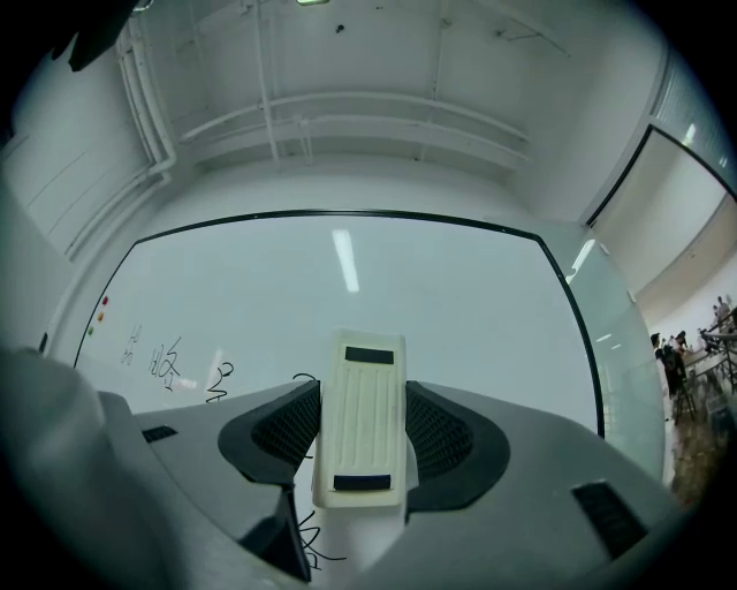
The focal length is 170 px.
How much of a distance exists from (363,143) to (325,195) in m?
1.032

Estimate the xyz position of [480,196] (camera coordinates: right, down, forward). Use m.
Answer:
(0.992, -0.851, 1.224)

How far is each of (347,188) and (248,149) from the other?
61.75 inches

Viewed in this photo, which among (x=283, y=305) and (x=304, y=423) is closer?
(x=304, y=423)

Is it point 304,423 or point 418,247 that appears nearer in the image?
point 304,423

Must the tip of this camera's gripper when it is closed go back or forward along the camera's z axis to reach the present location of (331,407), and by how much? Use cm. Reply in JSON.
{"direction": "back", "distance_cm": 1.8}

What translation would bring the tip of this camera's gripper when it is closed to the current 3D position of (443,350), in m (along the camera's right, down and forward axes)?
(0.083, 0.002, 0.050)

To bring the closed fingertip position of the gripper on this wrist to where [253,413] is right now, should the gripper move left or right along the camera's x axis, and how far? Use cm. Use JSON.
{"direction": "left", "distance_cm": 3.7}

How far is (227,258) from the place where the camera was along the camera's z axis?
22.9 cm

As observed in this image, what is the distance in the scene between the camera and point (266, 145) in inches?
55.39

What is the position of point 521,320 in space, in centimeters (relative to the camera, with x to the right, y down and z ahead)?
(18.9, 3.2, 16.9)

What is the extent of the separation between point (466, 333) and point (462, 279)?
7.2 centimetres

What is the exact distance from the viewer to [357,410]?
8.8cm

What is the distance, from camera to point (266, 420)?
5.2cm

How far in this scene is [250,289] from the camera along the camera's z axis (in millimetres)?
197

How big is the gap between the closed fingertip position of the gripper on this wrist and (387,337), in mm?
33

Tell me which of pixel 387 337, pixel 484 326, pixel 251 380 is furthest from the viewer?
pixel 484 326

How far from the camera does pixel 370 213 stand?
27.2 centimetres

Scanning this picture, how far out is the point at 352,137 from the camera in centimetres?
140.3

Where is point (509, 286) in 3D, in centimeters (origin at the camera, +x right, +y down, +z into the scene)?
(19.4, -1.1, 19.5)

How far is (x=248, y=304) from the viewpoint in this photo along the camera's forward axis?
186 mm

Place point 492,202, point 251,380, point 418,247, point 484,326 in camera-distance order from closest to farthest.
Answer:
1. point 251,380
2. point 484,326
3. point 418,247
4. point 492,202

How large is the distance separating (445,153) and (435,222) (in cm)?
193.1

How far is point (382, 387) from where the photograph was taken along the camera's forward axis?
3.76 inches

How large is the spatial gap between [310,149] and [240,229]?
148.1 cm

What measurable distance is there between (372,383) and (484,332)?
0.465 feet

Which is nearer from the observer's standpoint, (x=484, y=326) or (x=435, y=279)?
(x=484, y=326)
